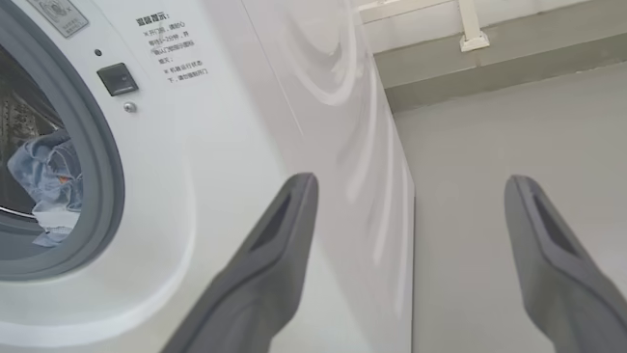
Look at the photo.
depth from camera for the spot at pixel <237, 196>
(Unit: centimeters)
38.8 cm

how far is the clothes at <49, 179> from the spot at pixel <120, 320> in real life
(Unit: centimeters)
16.2 cm

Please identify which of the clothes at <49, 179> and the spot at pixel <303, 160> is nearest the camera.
the spot at pixel <303, 160>

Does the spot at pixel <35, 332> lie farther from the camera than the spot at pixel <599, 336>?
yes

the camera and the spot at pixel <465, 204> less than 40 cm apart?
no

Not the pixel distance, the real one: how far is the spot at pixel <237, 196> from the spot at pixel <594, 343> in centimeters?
33.8 cm

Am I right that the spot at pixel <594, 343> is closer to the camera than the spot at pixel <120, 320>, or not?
yes

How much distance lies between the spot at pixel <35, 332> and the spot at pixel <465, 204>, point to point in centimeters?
63.3 cm

